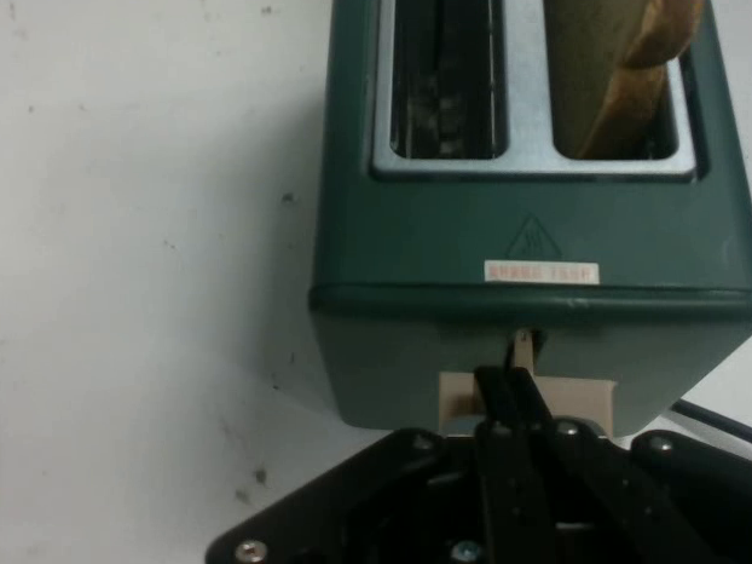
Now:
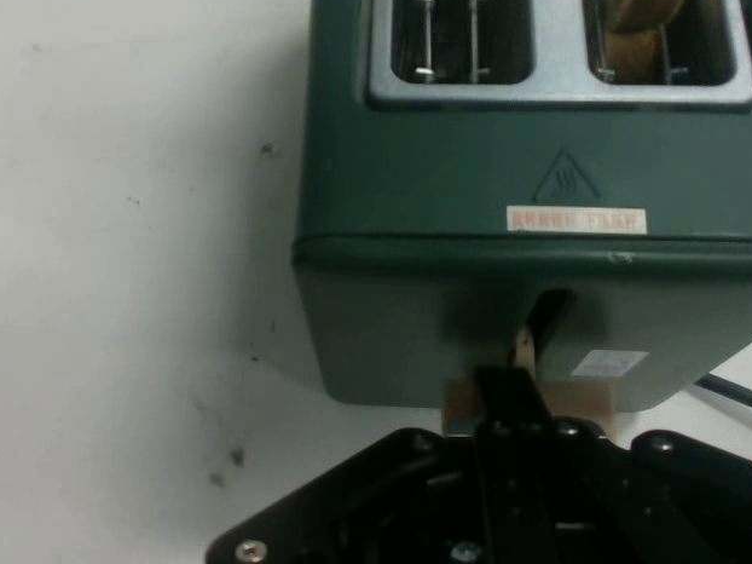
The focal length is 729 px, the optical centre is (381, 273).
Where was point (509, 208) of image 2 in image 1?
[486, 262]
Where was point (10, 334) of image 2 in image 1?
[58, 366]
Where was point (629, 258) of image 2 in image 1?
[585, 303]
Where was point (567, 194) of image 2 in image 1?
[535, 251]
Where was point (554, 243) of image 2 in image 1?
[523, 292]
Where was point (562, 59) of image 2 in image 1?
[532, 138]
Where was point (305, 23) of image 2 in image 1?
[322, 84]
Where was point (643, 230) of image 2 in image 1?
[596, 281]
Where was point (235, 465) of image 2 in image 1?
[258, 483]
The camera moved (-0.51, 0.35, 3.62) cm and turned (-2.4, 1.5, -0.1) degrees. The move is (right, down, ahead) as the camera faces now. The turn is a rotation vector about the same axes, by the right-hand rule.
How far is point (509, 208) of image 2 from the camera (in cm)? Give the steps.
Match in image 1: (486, 262)
Lens distortion: small
With the camera's turn undone = (486, 262) rotated by (2.4, -1.5, 0.1) degrees = (467, 232)
Shift in x = 467 - 509 = -42 px
Pixels from centre = 467 - 381 = 86 px
Depth = (focal length * move right - pixels from centre * move ahead) / shift = (729 * (-0.51) - 86 * 3.62) / (-42) = (-371.79 - 311.32) / (-42) = -683.11 / (-42) = 16.3 cm
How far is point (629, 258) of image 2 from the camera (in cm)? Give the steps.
Match in image 1: (585, 303)
Lens distortion: small
With the camera's turn undone = (585, 303) rotated by (2.4, -1.5, 0.1) degrees = (564, 273)
Shift in x = 564 - 629 = -65 px
Pixels from centre = 564 - 381 = 183 px
Depth = (focal length * move right - pixels from centre * move ahead) / shift = (729 * (-0.51) - 183 * 3.62) / (-65) = (-371.79 - 662.46) / (-65) = -1034.25 / (-65) = 15.9 cm
